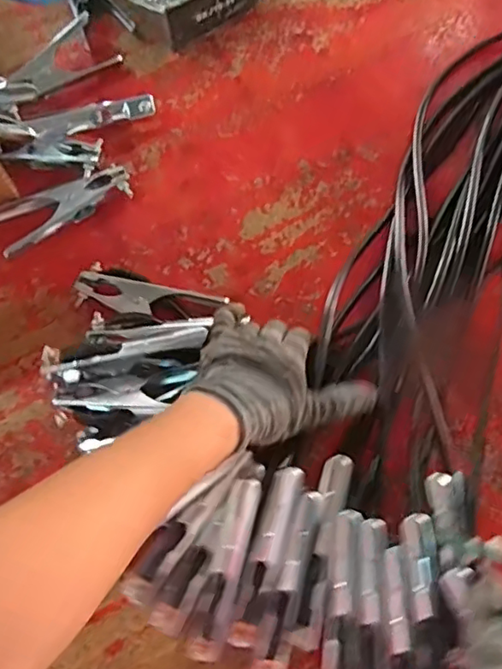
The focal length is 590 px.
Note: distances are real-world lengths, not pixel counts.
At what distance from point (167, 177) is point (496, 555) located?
1.421 feet

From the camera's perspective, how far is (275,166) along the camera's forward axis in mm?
588

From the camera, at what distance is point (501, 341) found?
0.524 meters

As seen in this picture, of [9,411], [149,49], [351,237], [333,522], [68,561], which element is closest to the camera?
[68,561]

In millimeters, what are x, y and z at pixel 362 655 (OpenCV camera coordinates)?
(78, 225, 422)

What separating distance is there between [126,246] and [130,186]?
0.059 m

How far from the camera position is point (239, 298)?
546 millimetres

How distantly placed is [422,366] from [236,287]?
0.182 m

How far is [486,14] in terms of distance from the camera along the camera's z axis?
0.648m

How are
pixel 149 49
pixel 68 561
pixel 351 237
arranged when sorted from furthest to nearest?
pixel 149 49 > pixel 351 237 > pixel 68 561

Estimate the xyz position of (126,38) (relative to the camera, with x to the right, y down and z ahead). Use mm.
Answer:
(-134, -319, 627)

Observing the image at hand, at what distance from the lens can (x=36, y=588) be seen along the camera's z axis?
0.941 feet

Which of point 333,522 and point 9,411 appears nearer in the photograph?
point 333,522

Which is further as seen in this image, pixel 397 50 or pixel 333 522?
pixel 397 50

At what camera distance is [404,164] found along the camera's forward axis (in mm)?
573

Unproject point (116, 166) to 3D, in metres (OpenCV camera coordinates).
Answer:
(-0.130, -0.164, 0.568)

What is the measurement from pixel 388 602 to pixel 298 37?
563 millimetres

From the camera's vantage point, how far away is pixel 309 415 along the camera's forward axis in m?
0.433

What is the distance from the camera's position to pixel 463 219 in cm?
54.0

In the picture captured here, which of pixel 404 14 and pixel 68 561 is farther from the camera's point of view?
pixel 404 14

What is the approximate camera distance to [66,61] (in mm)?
623

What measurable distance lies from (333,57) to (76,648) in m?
0.605

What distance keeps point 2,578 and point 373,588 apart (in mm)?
261
